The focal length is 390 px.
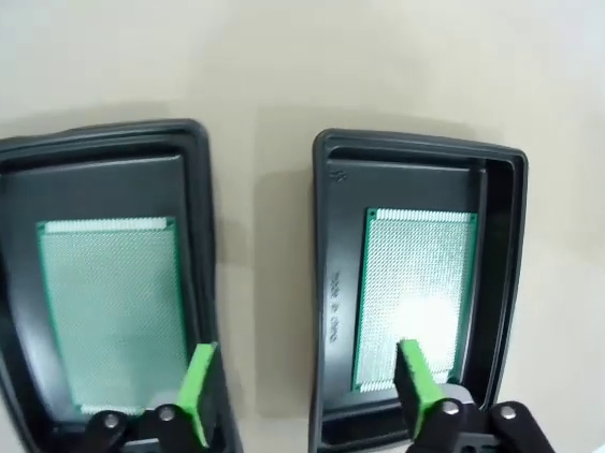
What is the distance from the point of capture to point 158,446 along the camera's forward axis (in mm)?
84

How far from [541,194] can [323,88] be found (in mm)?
183

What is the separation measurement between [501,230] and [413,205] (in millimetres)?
62

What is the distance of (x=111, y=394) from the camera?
0.20 metres

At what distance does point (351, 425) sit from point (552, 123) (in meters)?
0.27

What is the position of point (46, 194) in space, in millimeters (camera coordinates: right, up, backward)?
(-137, 18, -175)

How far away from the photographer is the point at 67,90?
17.1cm

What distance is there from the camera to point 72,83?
171mm

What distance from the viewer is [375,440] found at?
21.3cm

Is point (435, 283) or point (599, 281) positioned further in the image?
point (599, 281)

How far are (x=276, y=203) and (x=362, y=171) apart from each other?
0.05 metres

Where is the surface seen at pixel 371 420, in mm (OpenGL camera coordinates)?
(45, -127, -229)

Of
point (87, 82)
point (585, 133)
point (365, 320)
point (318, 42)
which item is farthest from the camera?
point (585, 133)

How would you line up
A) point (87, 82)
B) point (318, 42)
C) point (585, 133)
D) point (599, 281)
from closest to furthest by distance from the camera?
point (87, 82) < point (318, 42) < point (585, 133) < point (599, 281)

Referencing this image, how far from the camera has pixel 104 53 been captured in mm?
173

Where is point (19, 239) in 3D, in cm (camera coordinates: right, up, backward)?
(-15.6, -0.6, -17.4)

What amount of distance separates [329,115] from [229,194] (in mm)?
70

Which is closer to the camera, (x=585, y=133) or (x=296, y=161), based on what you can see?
(x=296, y=161)

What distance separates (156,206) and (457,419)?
0.548 ft

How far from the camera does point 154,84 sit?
18.3cm

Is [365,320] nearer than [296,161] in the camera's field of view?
No

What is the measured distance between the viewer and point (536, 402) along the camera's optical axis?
0.29m

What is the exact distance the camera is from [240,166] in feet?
0.66
